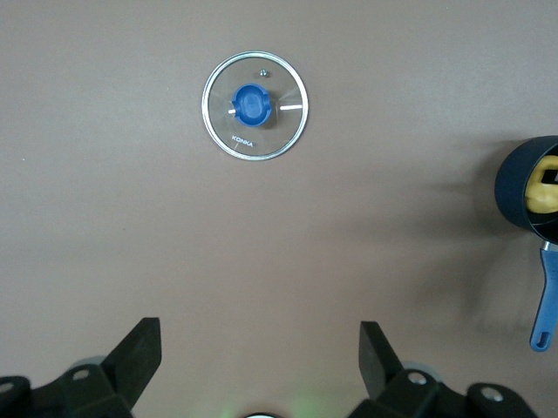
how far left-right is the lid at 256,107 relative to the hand Just about 28 mm left.
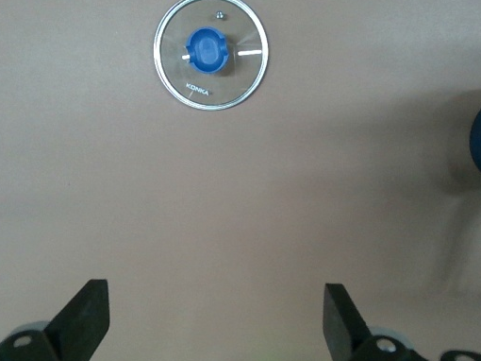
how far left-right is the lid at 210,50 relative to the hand Just about 30 mm left.
